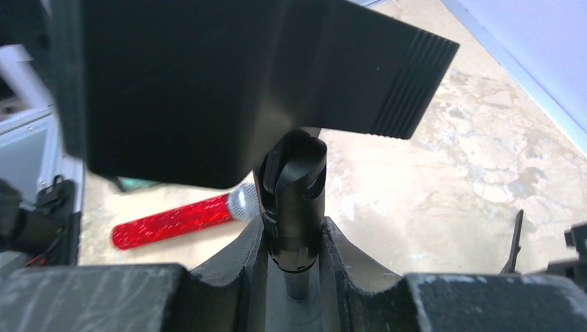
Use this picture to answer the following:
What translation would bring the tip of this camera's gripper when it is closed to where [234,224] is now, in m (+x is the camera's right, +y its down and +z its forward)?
(-0.090, 0.051, 0.277)

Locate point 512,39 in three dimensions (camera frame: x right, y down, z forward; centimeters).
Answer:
(31.7, -19.4, 44.1)

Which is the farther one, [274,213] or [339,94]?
[274,213]

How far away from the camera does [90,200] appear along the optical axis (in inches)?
20.04

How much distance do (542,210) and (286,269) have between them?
1.170 ft

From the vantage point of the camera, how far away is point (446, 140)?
0.407 m

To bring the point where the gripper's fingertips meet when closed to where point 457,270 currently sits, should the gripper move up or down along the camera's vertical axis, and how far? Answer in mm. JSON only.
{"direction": "down", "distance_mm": 87}

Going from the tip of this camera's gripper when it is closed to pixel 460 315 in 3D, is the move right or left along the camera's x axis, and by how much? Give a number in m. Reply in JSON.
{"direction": "right", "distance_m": 0.018}

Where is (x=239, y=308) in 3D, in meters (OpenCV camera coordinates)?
(-0.012, 0.028, 0.061)

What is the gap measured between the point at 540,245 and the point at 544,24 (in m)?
0.283

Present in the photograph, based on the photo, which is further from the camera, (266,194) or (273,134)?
(266,194)

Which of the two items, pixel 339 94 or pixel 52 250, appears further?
pixel 52 250

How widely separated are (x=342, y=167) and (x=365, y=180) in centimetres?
3.7

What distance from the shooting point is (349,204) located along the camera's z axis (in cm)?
39.9

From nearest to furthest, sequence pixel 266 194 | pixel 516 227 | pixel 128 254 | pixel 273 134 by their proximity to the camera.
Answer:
1. pixel 273 134
2. pixel 266 194
3. pixel 516 227
4. pixel 128 254

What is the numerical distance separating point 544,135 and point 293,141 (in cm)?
43.2

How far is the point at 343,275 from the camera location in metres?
0.075

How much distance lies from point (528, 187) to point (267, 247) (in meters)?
0.375

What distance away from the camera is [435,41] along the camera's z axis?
0.075 metres

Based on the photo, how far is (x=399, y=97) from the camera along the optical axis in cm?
8.0

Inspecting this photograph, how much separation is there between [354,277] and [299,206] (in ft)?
0.101

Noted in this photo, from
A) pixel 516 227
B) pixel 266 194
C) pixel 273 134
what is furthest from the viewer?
pixel 516 227

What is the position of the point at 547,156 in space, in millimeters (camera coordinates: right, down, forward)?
(307, -17, 367)

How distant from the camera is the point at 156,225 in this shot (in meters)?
0.416

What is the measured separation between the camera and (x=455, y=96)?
43.2 cm

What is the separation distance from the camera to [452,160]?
393 millimetres

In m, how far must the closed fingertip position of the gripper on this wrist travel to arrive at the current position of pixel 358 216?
0.256
